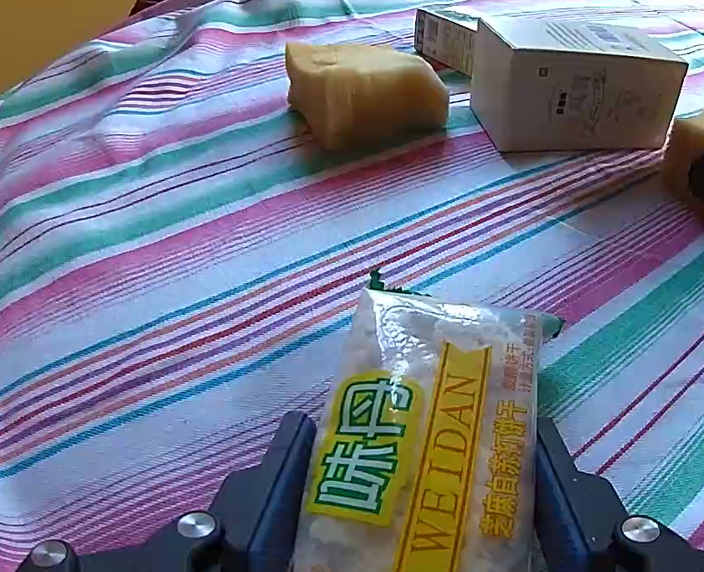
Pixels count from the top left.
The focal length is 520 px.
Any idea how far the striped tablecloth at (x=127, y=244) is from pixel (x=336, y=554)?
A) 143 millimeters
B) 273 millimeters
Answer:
A) 143 millimeters
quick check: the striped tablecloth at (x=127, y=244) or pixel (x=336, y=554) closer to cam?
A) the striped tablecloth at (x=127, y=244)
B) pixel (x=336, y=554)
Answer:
B) pixel (x=336, y=554)
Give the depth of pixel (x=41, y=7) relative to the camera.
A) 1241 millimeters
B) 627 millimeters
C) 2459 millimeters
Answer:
B) 627 millimeters
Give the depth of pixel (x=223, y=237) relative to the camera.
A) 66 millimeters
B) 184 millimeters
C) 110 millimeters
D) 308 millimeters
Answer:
B) 184 millimeters
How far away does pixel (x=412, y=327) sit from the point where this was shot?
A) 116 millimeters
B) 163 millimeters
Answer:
A) 116 millimeters
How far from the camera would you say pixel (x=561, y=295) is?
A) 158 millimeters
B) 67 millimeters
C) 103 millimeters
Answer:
A) 158 millimeters
